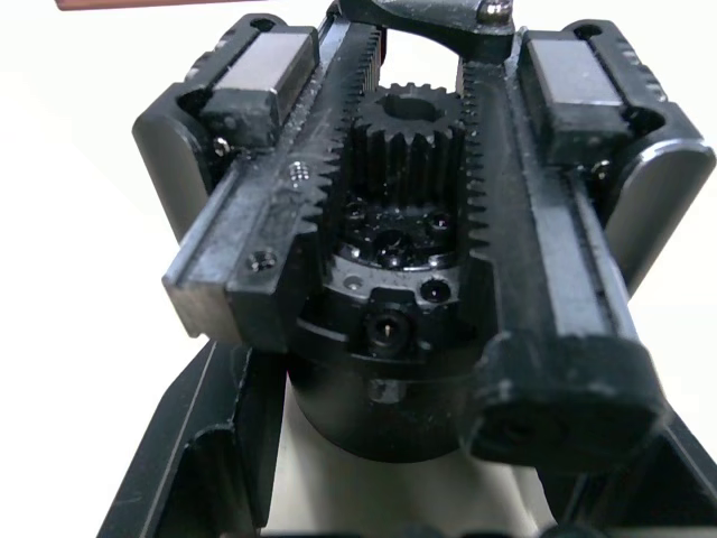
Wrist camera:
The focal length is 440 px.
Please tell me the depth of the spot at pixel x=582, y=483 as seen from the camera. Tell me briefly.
2.6 in.
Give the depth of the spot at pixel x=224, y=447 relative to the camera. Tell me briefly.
About 2.3 in.
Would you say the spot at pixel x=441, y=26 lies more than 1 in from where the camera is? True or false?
True
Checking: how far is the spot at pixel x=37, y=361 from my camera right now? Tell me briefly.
It's about 4.1 in away.
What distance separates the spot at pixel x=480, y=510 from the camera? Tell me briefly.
Somewhere near 3.2 in.
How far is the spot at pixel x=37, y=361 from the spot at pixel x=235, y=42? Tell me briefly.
Roughly 3.5 in in a straight line.
